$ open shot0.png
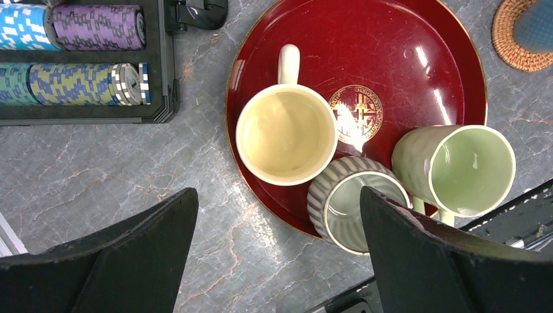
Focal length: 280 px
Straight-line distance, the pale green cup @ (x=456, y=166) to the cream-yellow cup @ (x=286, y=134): 7.9 inches.
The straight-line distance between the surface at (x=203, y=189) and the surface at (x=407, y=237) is 11.0 inches.
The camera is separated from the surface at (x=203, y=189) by 13.3 inches.
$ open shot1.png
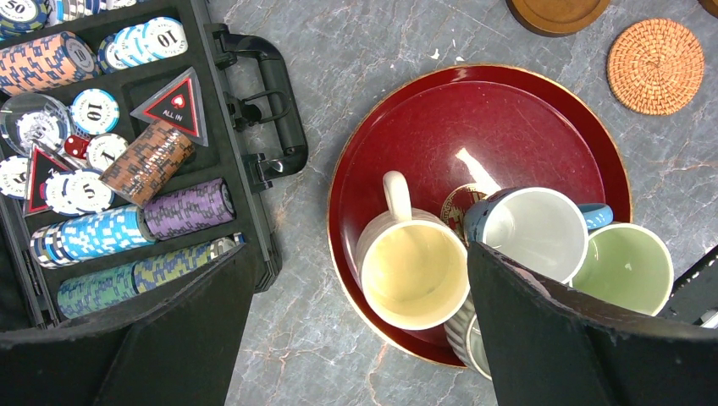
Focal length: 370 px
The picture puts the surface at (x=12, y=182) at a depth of 12.6 inches.
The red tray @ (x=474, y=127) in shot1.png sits 14.8 inches from the camera.
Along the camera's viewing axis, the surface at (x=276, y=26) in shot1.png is 14.7 inches out.
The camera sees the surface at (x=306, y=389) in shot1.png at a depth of 15.4 inches.
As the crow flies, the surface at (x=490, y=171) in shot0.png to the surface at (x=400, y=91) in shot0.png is 5.1 inches.
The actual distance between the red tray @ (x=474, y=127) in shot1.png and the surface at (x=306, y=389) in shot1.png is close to 13.0 inches.
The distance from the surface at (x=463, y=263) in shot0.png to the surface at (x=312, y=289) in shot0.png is 12.9 inches.
